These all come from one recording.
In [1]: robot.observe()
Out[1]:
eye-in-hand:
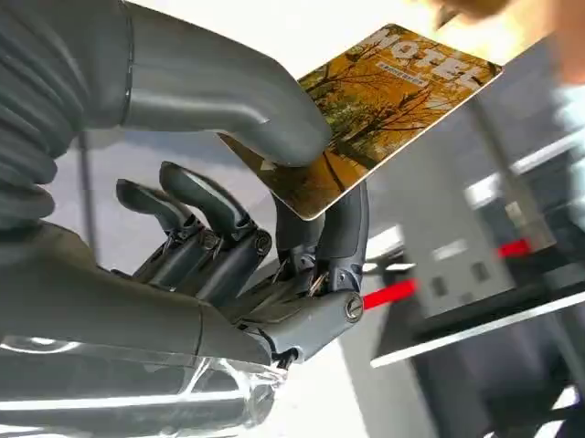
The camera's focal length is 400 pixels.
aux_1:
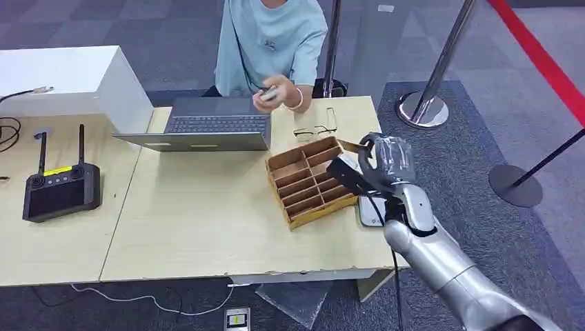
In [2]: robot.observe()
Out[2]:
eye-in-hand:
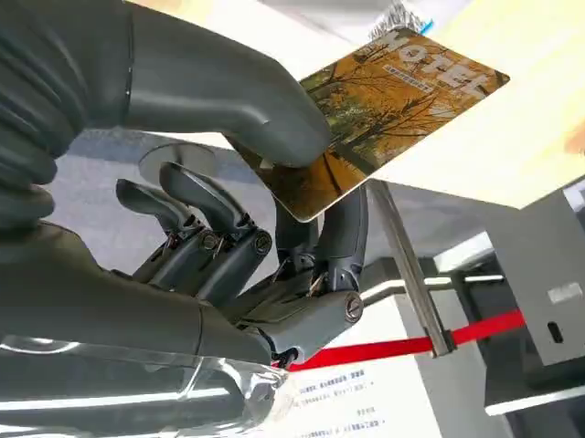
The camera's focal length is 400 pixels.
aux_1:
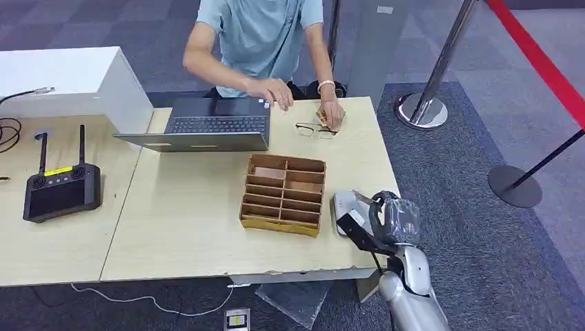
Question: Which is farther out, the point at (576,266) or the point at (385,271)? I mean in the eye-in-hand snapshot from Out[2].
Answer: The point at (385,271)

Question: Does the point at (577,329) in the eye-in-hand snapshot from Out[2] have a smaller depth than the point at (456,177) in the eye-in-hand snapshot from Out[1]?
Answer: Yes

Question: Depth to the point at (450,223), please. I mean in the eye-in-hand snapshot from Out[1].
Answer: About 96.8cm

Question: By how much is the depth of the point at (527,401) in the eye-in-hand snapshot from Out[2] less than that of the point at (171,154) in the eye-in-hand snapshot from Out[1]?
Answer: 93.6cm

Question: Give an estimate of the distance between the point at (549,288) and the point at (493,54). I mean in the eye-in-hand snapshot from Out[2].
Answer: About 83.6cm

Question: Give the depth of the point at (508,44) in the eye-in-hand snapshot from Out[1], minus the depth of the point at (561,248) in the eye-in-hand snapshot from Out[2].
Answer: -44.5cm

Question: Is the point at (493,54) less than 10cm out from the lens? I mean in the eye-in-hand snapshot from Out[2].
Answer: No

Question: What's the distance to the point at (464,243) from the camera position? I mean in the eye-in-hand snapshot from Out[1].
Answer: About 93.5cm

